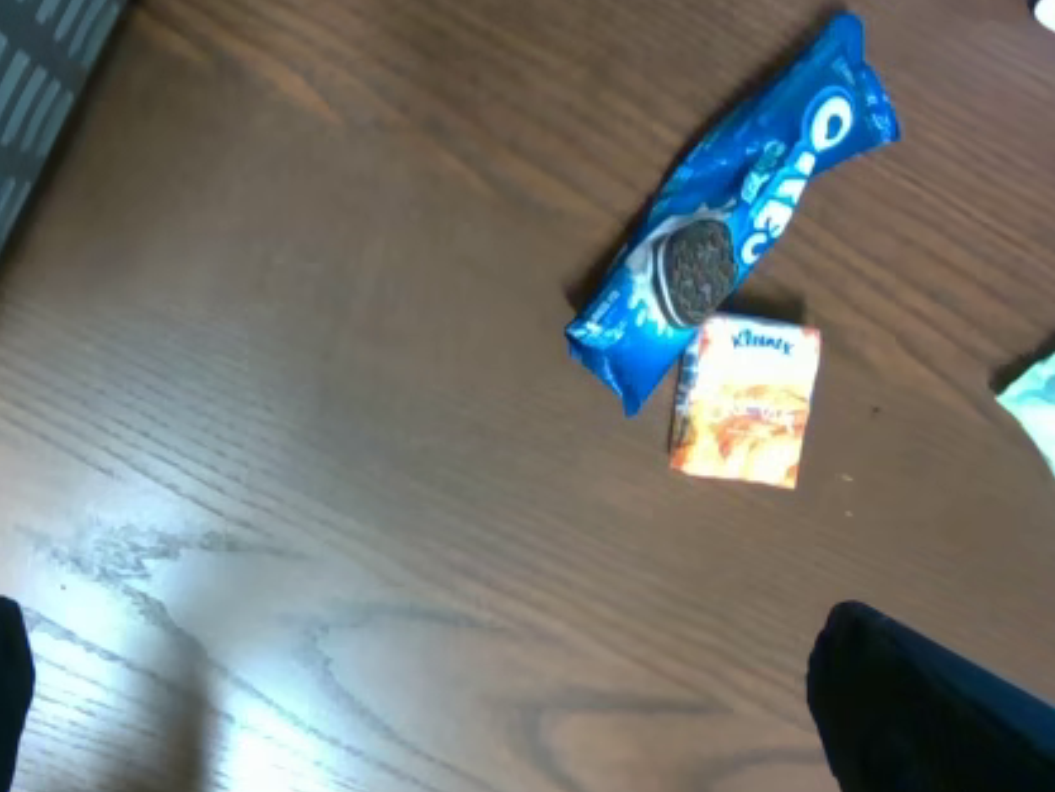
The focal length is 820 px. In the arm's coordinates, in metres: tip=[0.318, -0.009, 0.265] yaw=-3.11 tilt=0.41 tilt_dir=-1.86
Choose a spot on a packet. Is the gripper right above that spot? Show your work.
Packet: at (818, 117)
Going straight down, the gripper lands at: (328, 392)
Error right in the picture ≈ 0.199 m
Error up in the picture ≈ 0.118 m
Picture right, in the arm's axes = (cos(yaw), sin(yaw)) = (cos(-3.11), sin(-3.11)) = (-1.000, -0.032)
Picture up, in the arm's axes = (-sin(yaw), cos(yaw)) = (0.032, -1.000)
Move = error right × picture right + error up × picture up = 0.199 × (-1.000, -0.032) + 0.118 × (0.032, -1.000) = (-0.195, -0.124) m
Goal = tip + move = (0.318, -0.009) + (-0.195, -0.124) = (0.123, -0.133) m
Length of the move = √((-0.195)² + (-0.124)²) = 0.231 m
Lined up (within 0.02 m)? 0.231 ≥ 0.02, so no
